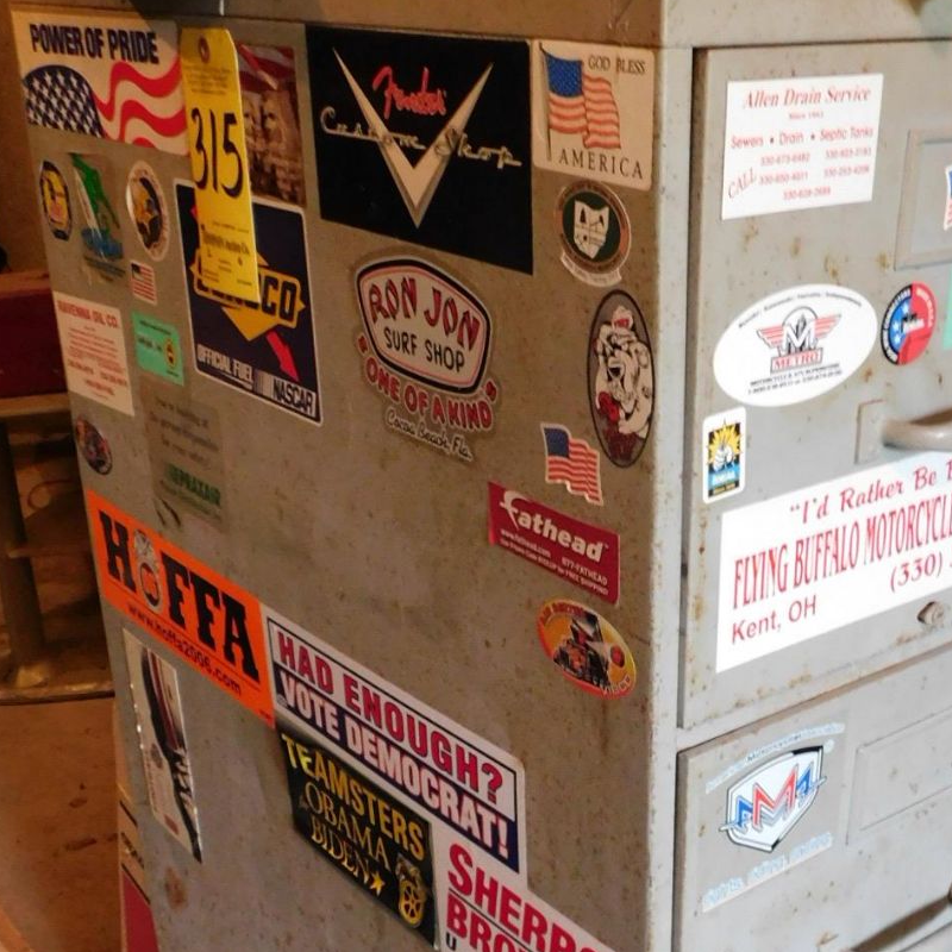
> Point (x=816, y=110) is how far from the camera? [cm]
About 89.7 centimetres.
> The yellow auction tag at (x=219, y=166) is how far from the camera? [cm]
About 116.3 centimetres.
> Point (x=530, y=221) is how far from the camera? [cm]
About 93.6 centimetres.
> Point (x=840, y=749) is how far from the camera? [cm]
About 108.8 centimetres.
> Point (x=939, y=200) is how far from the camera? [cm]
About 98.0 centimetres.
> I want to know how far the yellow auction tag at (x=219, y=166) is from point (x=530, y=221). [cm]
About 32.7 centimetres.
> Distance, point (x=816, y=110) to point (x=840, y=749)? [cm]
About 37.9 centimetres.
